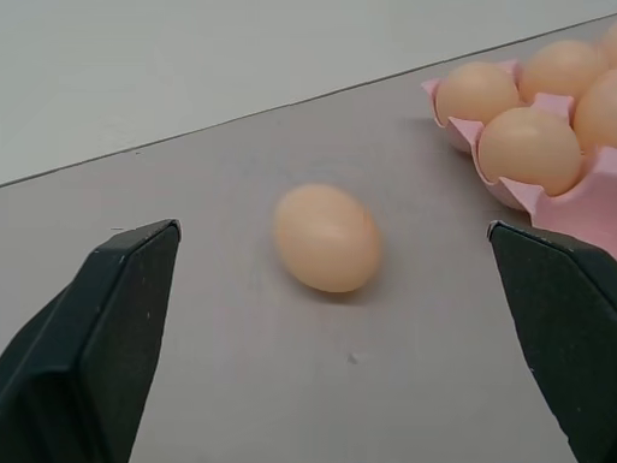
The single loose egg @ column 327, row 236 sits 179 mm from the camera.
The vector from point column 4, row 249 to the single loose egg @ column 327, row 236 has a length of 151 mm.
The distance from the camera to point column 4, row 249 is 212 mm.
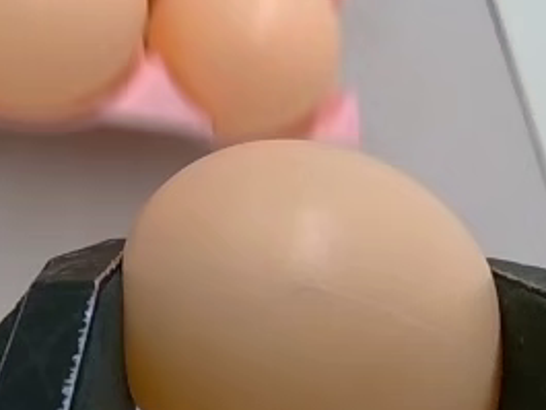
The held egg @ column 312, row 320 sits 80 mm from the camera.
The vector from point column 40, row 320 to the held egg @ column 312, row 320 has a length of 26 mm.
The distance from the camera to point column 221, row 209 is 86 mm.
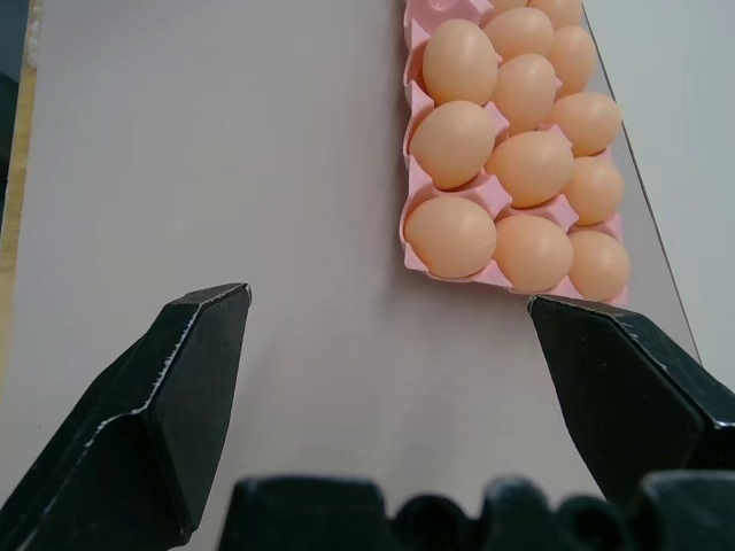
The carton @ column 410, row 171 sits 215 mm from the camera.
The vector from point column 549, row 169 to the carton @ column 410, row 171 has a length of 73 mm.
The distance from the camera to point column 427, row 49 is 235 mm.
